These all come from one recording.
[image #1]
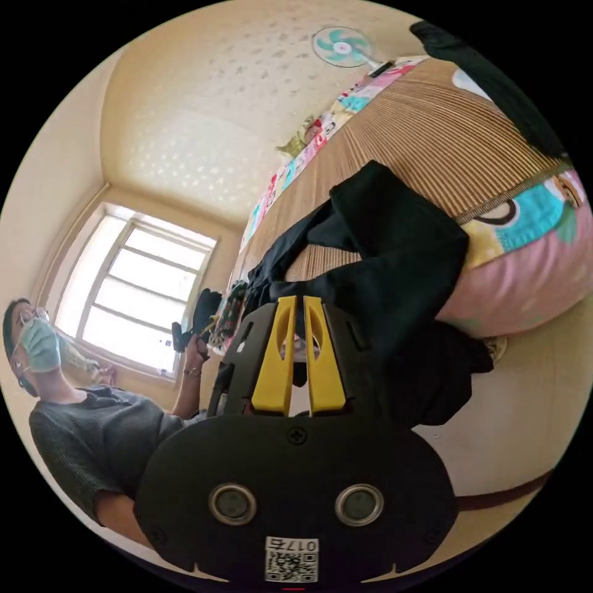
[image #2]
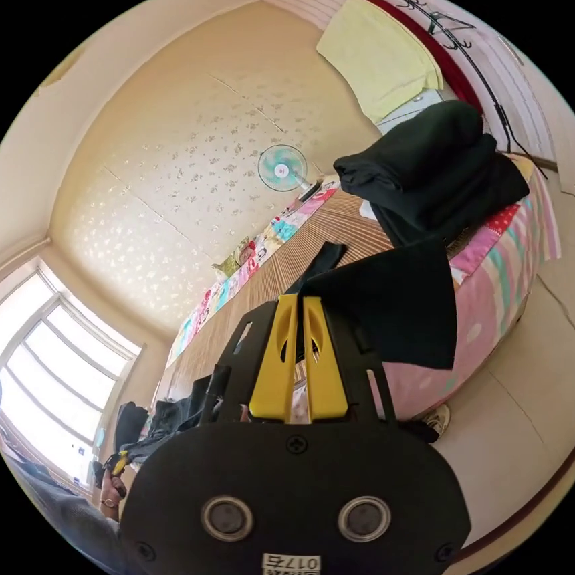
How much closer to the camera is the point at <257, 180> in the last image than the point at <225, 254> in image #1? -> 0.65 m
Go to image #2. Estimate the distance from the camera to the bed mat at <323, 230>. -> 0.81 m
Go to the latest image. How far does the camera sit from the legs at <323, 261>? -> 0.62 m
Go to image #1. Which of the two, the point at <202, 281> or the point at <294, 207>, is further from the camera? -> the point at <202, 281>
